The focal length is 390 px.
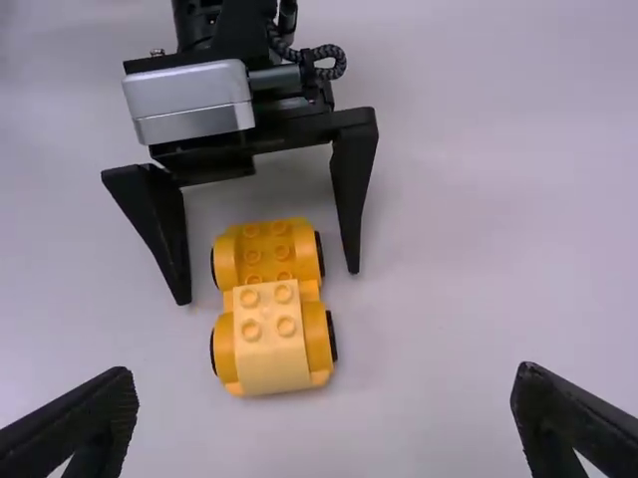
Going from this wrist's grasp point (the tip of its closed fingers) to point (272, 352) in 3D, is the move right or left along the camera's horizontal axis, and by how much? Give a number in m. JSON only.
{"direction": "left", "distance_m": 0.022}

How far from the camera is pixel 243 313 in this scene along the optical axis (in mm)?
182

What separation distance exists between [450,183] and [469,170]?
18 mm

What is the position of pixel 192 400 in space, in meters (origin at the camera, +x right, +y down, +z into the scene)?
(-0.066, 0.082, 0.203)

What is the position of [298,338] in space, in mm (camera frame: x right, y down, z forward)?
(-10, 42, 175)

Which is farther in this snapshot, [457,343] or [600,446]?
[457,343]

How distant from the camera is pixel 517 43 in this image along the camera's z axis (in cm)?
32.4

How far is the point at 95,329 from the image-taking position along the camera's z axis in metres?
0.23

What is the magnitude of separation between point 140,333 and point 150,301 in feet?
0.06

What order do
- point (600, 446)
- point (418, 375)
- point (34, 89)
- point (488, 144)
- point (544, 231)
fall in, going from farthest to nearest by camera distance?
point (34, 89)
point (488, 144)
point (544, 231)
point (418, 375)
point (600, 446)

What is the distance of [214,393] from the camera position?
204 mm

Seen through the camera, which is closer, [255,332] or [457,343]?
[255,332]

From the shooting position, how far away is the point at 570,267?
0.23 m

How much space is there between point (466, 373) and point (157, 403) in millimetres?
162

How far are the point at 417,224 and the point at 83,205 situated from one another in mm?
226

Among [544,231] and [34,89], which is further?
[34,89]

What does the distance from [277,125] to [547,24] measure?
0.951 ft

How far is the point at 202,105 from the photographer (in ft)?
0.47

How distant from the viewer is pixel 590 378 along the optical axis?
19.8 centimetres

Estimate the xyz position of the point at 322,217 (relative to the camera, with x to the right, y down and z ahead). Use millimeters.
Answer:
(1, -17, 252)

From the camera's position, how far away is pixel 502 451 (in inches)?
7.27

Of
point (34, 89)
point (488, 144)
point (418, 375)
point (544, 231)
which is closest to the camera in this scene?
point (418, 375)

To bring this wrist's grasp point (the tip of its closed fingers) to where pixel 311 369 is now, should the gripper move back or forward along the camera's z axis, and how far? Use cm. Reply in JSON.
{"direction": "forward", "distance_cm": 8.7}

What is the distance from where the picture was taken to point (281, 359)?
17.4 cm

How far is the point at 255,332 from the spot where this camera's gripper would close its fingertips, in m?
0.08

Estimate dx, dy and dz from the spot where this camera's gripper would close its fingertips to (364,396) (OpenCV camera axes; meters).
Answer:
(0.022, 0.044, 0.105)

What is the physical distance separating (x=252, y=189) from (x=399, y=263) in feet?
0.36
